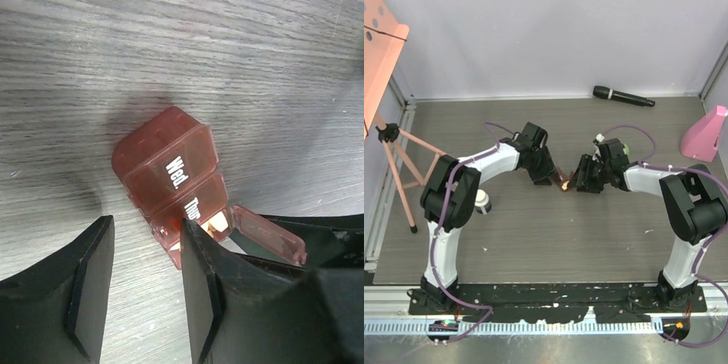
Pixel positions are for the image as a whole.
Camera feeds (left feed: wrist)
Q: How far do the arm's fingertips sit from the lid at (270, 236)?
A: 6.7 cm
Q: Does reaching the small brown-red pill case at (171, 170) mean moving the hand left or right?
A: Right
